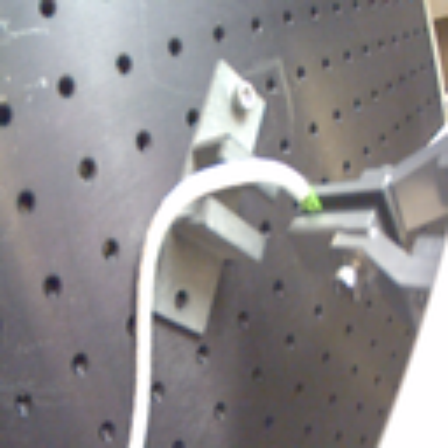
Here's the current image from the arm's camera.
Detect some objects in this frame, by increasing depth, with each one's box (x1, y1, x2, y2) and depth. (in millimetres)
- gray metal bracket: [154, 63, 266, 332]; 135 mm
- silver screw: [234, 80, 256, 112]; 165 mm

